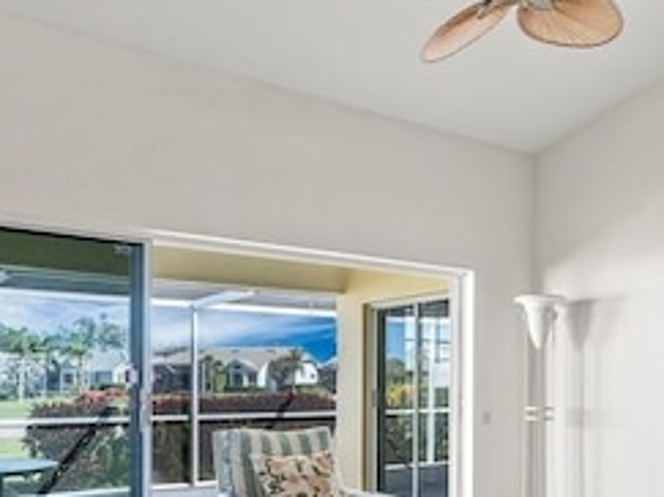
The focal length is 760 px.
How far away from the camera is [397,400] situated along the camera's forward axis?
700 cm

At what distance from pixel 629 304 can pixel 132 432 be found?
3.38 metres

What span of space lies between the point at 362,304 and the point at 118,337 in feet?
11.2

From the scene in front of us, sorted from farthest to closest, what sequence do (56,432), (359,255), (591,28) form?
(359,255)
(56,432)
(591,28)

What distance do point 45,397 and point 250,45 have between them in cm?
220

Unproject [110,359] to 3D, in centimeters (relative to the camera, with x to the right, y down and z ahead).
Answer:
(-121, 63, 424)

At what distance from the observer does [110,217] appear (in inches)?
163

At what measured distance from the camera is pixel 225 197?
14.9ft

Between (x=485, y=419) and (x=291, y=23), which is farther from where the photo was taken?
(x=485, y=419)

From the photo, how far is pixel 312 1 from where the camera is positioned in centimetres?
416

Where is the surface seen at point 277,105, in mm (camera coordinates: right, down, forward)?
(-316, -820, 4834)

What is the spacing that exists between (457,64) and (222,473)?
2.79 meters

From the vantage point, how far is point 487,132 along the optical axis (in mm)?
5669

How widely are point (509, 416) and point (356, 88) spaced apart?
8.65 ft

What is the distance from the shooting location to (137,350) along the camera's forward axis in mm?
4278

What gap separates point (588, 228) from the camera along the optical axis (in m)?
5.57

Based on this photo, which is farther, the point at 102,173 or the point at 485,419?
the point at 485,419

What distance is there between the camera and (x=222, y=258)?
23.0 ft

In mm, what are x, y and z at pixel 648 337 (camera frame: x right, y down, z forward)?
(2147, 615, 5027)

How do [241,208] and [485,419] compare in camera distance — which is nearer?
[241,208]

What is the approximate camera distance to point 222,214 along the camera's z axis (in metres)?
4.50

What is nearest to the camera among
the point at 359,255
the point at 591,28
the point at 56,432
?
the point at 591,28

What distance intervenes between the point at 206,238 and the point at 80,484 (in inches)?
60.2
